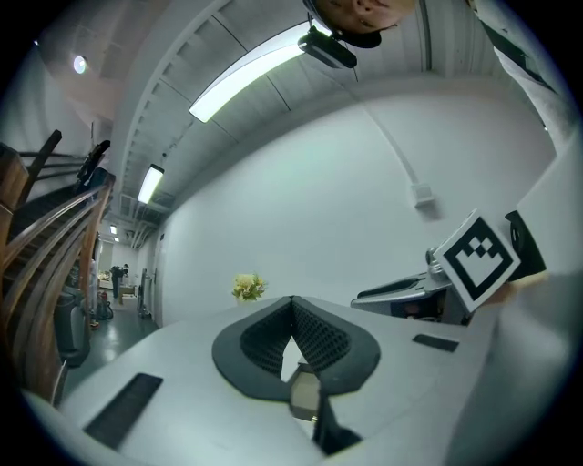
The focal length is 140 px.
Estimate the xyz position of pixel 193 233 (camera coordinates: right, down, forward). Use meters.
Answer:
(-1.143, 0.023, 1.413)

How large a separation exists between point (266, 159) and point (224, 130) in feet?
2.746

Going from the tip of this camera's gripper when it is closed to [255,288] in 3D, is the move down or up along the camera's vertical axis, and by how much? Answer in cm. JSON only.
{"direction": "down", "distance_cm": 18.3}

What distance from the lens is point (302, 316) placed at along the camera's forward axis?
0.091 metres

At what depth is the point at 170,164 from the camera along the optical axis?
1.569 meters

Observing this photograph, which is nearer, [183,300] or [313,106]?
[313,106]

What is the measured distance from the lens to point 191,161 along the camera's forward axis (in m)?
1.620

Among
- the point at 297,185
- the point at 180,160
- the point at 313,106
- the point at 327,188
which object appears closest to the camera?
the point at 327,188

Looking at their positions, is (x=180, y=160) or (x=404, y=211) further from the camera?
(x=180, y=160)

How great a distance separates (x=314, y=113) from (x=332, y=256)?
3.794 feet

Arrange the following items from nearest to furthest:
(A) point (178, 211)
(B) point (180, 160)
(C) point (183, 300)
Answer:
1. (C) point (183, 300)
2. (B) point (180, 160)
3. (A) point (178, 211)

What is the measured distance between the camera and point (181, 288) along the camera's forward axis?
1315 mm

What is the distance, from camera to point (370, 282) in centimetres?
49.6

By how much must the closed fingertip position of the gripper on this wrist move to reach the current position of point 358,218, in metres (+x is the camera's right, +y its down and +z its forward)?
(0.299, -0.111, 0.479)

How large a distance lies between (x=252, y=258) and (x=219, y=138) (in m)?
1.540

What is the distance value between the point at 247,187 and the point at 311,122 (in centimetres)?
74.1

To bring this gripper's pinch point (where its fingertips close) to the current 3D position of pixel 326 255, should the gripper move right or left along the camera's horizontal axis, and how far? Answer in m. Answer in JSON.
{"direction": "right", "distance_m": 0.156}

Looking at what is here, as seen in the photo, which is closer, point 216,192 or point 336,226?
point 336,226

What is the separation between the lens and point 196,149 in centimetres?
144.9

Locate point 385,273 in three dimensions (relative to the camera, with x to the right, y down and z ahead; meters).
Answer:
(0.379, 0.169, 0.475)

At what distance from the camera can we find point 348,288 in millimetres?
535

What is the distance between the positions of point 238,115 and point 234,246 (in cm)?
135.2

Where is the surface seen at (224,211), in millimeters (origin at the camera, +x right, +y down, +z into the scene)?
(-598, -179, 1157)

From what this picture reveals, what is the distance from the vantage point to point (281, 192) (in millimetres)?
863

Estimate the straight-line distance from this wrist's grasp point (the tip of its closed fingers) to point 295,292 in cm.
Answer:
59.1

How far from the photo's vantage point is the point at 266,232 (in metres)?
0.839

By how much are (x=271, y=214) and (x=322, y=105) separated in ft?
3.496
